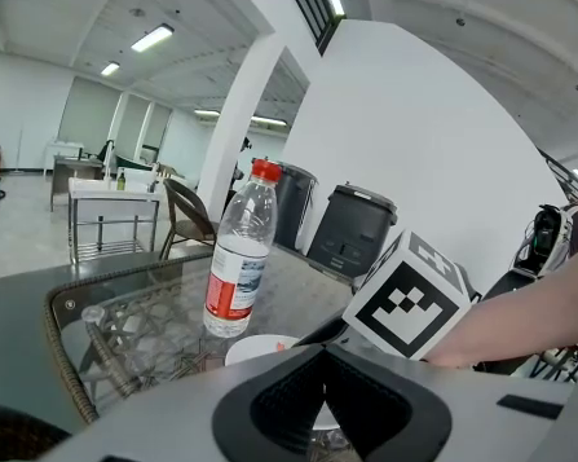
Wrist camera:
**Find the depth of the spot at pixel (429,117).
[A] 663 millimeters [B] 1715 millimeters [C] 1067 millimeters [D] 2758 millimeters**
[B]

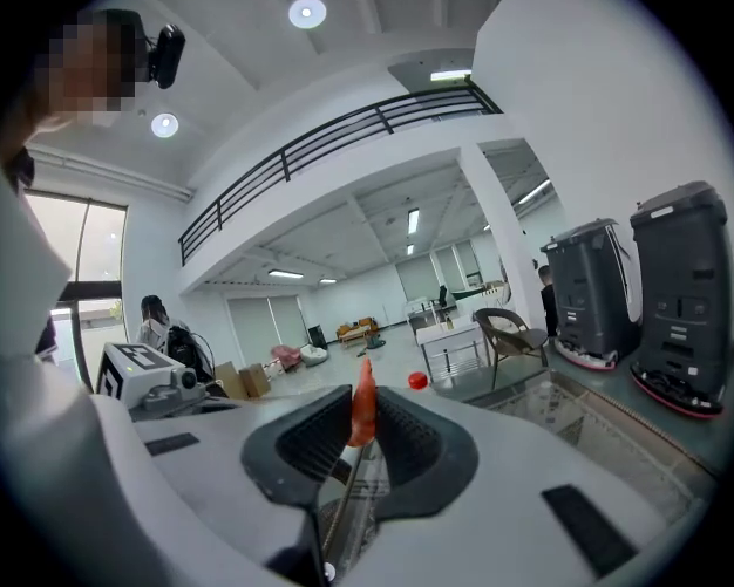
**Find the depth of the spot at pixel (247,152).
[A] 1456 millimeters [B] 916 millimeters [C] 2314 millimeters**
[C]

